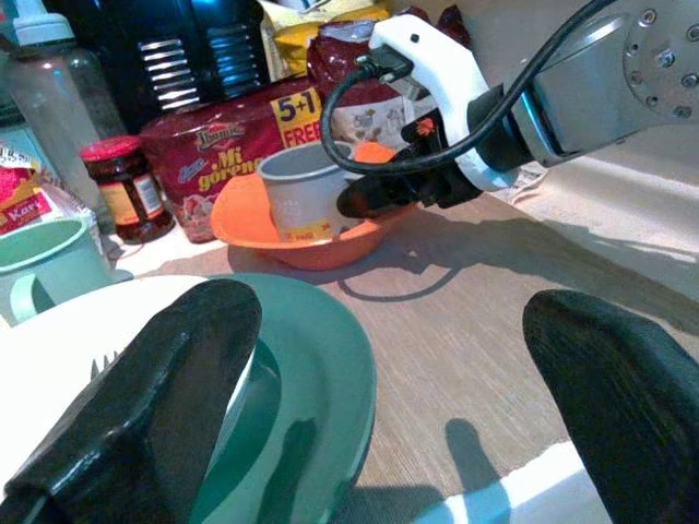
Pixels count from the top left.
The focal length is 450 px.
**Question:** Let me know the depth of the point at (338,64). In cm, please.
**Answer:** Along the camera's viewing axis, the point at (338,64) is 43.2 cm out.

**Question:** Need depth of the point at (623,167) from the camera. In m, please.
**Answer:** Measured from the camera, the point at (623,167) is 0.352 m away.

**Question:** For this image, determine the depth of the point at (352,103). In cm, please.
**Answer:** From the lens, the point at (352,103) is about 43.8 cm away.

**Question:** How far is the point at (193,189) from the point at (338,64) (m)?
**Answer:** Measured in 3D, the distance from the point at (193,189) to the point at (338,64) is 0.184 m.

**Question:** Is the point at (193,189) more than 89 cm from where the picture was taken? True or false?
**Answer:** False.

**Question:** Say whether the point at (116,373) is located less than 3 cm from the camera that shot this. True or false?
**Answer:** False.

